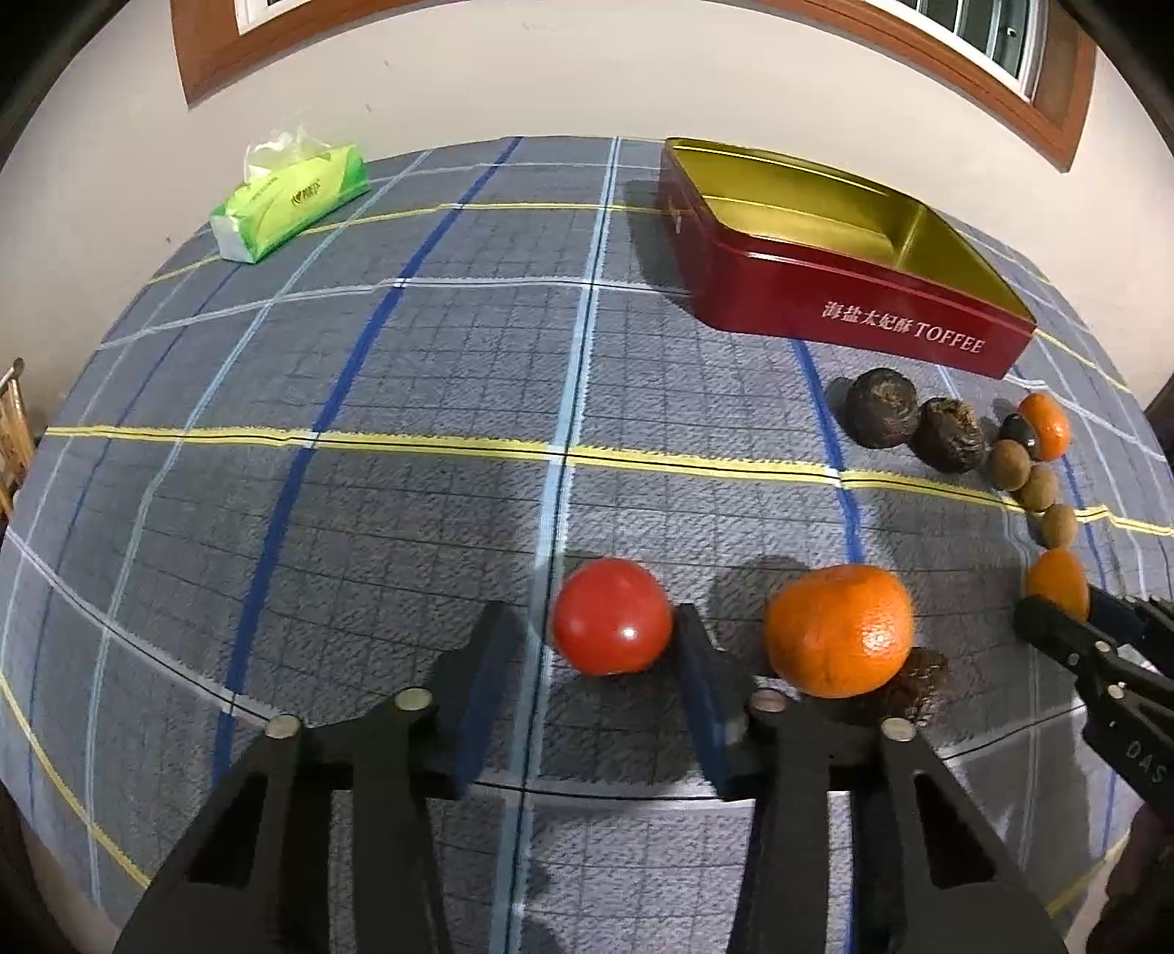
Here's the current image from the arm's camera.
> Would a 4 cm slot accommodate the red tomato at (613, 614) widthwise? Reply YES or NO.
YES.
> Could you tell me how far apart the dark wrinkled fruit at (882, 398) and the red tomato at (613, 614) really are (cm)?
My estimate is 14.0 cm.
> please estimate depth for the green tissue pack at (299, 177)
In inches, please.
9.5 in from the camera.
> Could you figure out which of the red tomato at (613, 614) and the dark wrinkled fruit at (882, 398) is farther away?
The dark wrinkled fruit is farther.
